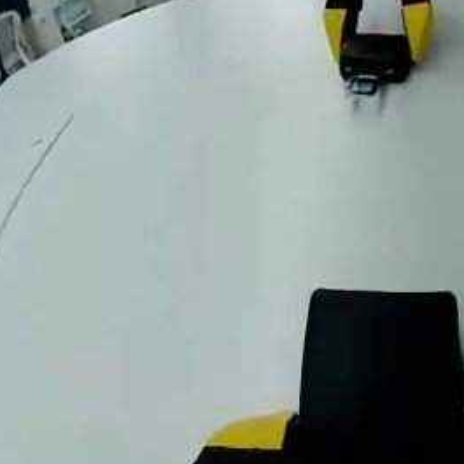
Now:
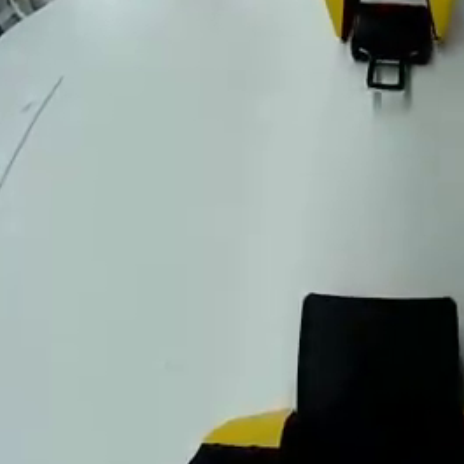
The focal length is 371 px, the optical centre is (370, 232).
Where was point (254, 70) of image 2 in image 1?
[254, 108]
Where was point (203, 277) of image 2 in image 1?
[207, 289]
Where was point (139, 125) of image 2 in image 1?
[146, 157]
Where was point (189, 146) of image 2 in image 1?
[194, 174]
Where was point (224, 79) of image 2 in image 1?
[227, 116]
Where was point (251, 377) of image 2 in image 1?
[252, 379]
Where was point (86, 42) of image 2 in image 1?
[93, 85]
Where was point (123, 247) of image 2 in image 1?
[130, 265]
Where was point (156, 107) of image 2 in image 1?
[162, 141]
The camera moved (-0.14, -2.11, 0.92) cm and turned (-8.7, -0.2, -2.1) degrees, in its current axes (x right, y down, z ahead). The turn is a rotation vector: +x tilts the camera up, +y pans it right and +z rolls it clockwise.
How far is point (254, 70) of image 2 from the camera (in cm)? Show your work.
Match in image 1: (254, 108)
Lens distortion: too large to triangulate
Depth by eye ≈ 22.3 cm
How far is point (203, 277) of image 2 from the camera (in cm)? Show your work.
Match in image 1: (207, 289)
Lens distortion: too large to triangulate
Depth by eye ≈ 15.3 cm
